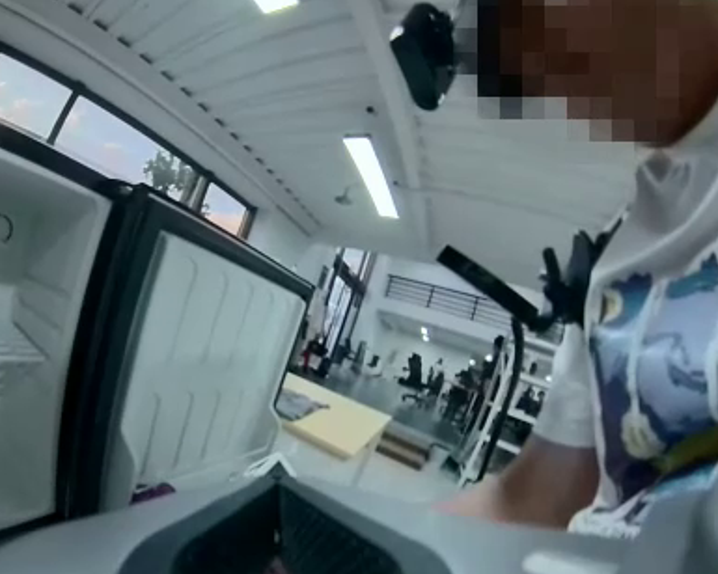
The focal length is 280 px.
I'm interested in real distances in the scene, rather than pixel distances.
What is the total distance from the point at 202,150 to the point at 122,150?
0.801m

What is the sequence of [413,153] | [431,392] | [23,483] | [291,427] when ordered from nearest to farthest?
[23,483] → [291,427] → [413,153] → [431,392]

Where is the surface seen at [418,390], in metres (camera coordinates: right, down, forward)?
(0.891, 1.422, 3.916)

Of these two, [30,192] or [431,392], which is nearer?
[30,192]

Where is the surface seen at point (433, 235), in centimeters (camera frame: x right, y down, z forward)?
(94.3, -64.9, 373.1)

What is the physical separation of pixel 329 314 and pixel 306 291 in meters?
3.727

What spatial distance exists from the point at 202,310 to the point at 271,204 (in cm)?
355.1

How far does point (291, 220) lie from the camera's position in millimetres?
3930

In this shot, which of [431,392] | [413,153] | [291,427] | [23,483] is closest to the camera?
[23,483]

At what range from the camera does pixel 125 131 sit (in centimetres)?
180.1

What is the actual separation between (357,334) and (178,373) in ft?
13.373

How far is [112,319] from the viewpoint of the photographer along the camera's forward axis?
19.1 centimetres

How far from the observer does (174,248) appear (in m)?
0.244

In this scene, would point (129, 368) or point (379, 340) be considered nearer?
point (129, 368)

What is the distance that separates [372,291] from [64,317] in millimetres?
4210

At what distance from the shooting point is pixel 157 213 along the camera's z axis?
0.735 ft

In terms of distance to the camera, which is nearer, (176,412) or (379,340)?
(176,412)

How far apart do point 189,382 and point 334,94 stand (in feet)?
7.307

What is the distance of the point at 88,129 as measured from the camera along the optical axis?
4.877ft

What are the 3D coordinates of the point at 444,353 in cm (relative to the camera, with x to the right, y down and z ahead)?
(125.9, 91.4, 410.4)

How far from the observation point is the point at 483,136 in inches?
77.94

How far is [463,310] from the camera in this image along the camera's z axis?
13.678 feet

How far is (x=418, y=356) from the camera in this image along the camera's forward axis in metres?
4.026
